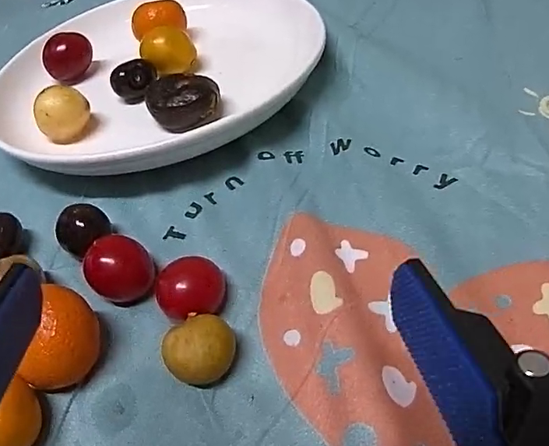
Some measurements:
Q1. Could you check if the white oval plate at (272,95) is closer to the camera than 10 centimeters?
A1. No

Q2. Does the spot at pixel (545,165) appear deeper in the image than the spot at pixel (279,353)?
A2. Yes

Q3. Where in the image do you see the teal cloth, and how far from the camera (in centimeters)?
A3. (459,64), 30.0 centimeters

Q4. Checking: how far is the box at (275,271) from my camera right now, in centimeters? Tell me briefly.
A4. No box in view, so I can't say.

